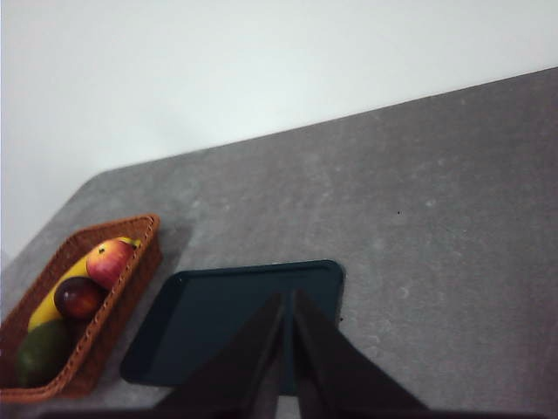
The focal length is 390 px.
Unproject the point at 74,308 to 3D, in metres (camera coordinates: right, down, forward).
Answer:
(-0.287, 0.136, 0.537)

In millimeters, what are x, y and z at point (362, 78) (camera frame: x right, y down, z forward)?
(139, -236, 718)

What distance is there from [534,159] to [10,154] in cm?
116.8

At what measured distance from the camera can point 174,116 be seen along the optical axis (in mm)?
863

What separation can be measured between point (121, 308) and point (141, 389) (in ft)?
0.397

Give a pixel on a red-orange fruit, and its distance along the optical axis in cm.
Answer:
(110, 263), 55.2 cm

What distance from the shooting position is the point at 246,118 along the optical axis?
2.713 ft

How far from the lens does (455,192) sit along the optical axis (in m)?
0.506

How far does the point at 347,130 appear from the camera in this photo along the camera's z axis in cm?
72.1

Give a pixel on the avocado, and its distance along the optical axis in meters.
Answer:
(40, 352), 0.483 meters

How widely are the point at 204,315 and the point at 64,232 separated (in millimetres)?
499

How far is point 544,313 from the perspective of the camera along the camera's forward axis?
1.163 ft

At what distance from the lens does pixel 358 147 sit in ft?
2.181

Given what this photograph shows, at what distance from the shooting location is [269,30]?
0.701m

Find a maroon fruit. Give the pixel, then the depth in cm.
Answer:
(81, 298), 54.0 cm

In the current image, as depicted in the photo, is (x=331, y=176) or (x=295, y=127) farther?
(x=295, y=127)

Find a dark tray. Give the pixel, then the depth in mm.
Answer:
(231, 319), 480 mm

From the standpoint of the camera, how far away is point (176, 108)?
33.50 inches

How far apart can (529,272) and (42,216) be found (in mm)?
1225

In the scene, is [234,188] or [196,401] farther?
[234,188]

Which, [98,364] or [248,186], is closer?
[98,364]
